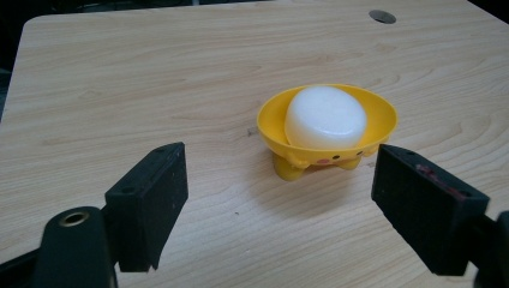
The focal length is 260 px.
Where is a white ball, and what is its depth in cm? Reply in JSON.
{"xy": [325, 114], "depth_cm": 20.6}
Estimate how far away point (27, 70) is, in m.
0.291
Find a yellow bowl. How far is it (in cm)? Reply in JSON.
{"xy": [294, 159], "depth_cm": 20.5}
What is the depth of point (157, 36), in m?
0.357
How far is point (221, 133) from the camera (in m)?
0.267
